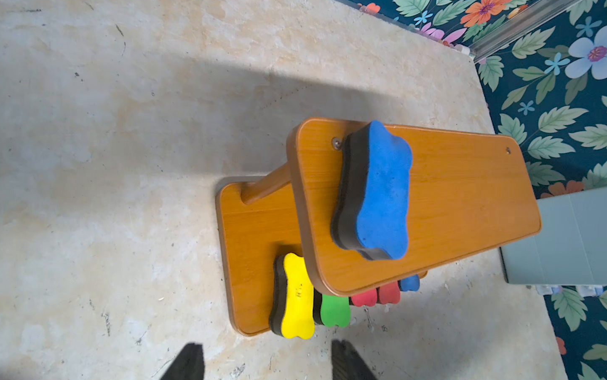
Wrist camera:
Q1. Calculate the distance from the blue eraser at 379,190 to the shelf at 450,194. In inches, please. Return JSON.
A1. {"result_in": 4.3}

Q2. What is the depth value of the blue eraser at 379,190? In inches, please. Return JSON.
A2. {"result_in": 6.2}

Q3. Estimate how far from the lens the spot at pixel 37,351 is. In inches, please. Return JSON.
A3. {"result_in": 6.8}

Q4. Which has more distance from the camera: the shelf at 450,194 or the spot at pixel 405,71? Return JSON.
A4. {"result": "spot at pixel 405,71"}

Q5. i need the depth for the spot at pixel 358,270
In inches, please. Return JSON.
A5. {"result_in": 6.5}

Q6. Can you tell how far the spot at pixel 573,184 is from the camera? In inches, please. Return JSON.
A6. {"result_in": 25.4}

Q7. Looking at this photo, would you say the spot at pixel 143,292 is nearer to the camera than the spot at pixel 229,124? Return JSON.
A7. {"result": true}

